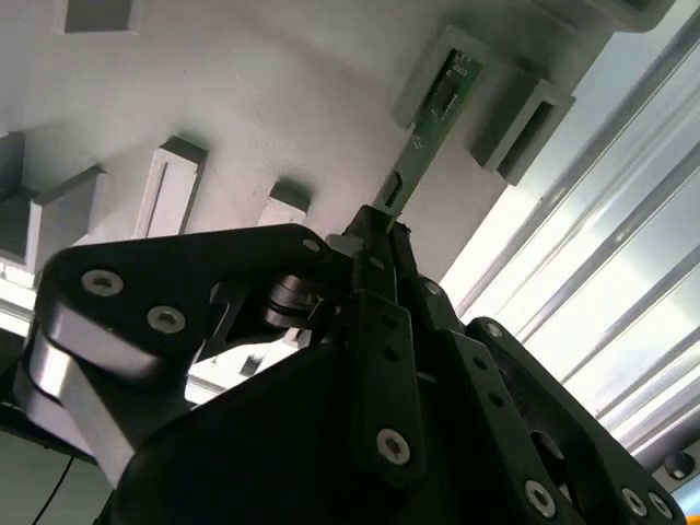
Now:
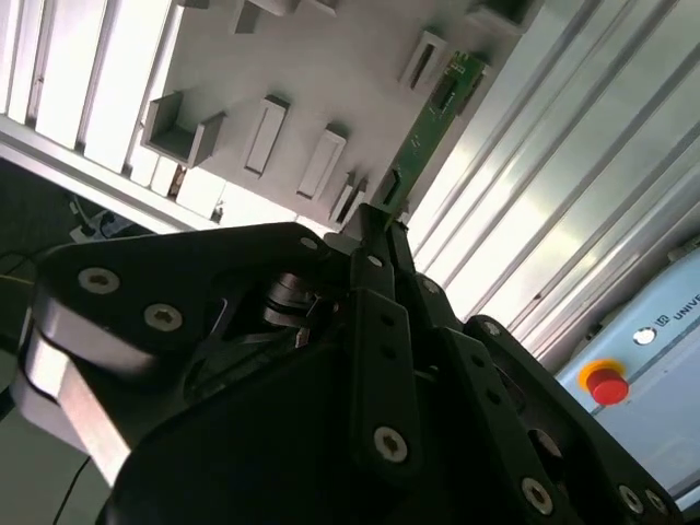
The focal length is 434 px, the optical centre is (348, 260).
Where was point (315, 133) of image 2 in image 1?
[255, 198]
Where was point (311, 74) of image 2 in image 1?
[240, 102]
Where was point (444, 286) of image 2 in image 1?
hidden
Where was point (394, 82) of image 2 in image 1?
[386, 114]
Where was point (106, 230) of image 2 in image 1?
hidden
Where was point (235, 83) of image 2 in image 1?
[111, 118]
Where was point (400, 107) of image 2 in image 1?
[397, 155]
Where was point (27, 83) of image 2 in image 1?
out of view
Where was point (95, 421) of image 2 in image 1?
on the gripper
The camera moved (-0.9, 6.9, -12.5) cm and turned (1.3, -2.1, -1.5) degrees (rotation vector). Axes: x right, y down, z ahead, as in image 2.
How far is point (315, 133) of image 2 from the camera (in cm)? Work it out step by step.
Same point in image 1: (255, 198)
Lens distortion: small
Corrected for the turn = (255, 198) rotated by (-1.3, 2.1, 1.5) degrees = (273, 206)
Shift in y = 206 - 133 = 73 px
Pixels from centre = 206 - 260 = -54 px
Depth = (focal length * move down - pixels from centre * move ahead) / shift = (434 * 6.9 - (-54) * (-12.5)) / 73 = (2994.6 - 675) / 73 = 2319.6 / 73 = 31.8 cm
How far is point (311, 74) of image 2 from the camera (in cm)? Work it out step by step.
Same point in image 1: (240, 102)
Lens distortion: small
Corrected for the turn = (240, 102) rotated by (-1.3, 2.1, 1.5) degrees = (261, 112)
Shift in x = 261 - 311 = -50 px
Pixels from centre = 261 - 348 = -87 px
Depth = (focal length * move right - pixels from centre * move ahead) / shift = (434 * (-0.9) - (-87) * (-12.5)) / (-50) = (-390.6 - 1087.5) / (-50) = -1478.1 / (-50) = 29.6 cm
